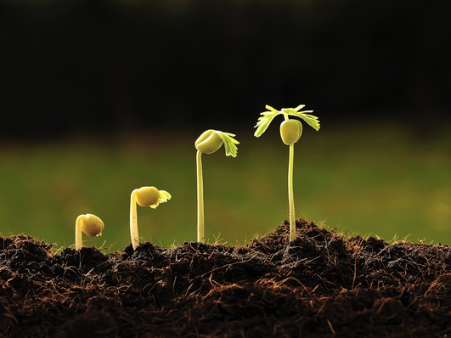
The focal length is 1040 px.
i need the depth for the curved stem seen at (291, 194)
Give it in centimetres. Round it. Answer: I'd estimate 49 centimetres.
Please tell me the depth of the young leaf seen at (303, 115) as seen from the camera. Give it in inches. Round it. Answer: 19 inches from the camera.
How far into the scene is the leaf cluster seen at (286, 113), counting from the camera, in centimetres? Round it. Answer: Estimated at 49 centimetres.
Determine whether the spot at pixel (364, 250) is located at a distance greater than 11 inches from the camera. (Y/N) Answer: Y
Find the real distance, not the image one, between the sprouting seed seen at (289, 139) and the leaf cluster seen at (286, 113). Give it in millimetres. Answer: Roughly 13 millimetres in a straight line.
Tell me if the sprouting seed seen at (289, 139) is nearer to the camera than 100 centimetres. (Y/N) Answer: Y
